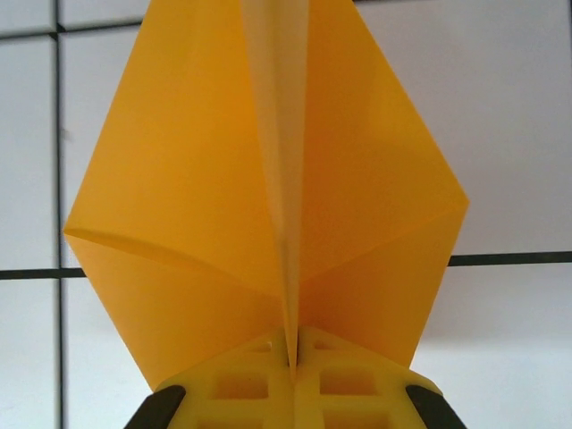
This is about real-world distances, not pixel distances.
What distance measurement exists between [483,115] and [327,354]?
105 mm

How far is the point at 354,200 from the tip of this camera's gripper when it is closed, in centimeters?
4.2

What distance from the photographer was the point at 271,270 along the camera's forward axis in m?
0.089

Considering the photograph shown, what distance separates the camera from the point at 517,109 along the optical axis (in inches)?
4.95

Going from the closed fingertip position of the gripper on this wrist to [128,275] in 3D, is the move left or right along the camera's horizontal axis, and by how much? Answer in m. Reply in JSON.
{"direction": "left", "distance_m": 0.045}

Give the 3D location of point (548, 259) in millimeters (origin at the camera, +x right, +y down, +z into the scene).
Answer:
(92, 14, 123)

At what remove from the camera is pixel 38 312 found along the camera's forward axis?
0.142 meters

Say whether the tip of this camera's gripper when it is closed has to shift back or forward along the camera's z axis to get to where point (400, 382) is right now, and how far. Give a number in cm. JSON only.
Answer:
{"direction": "back", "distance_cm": 2.9}

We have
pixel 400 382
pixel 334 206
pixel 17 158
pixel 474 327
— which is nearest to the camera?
pixel 400 382

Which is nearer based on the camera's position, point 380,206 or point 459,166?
point 380,206

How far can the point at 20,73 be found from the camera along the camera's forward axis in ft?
0.482

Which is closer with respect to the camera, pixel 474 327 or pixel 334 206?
pixel 334 206

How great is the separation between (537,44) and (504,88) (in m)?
0.019

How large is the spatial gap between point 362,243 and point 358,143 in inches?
1.08

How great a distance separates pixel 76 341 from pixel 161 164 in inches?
3.59

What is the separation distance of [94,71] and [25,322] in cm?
10.6

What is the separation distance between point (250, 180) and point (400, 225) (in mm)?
42

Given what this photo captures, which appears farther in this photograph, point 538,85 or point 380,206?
point 538,85

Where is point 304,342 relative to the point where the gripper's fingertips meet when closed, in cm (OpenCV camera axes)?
(0.2, -0.6, -1.3)

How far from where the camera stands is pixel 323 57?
100mm

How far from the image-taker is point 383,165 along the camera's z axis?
3.79 inches

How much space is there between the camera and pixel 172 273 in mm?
92

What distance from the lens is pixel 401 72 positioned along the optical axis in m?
0.130

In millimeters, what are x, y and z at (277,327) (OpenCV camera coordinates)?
(-2, 28, 91)

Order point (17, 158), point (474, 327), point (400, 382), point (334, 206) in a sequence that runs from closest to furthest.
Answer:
point (400, 382) → point (334, 206) → point (474, 327) → point (17, 158)

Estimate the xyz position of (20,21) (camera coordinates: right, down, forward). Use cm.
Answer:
(-11.2, -8.3, 14.8)

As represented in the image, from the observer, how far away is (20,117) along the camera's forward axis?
0.146 meters
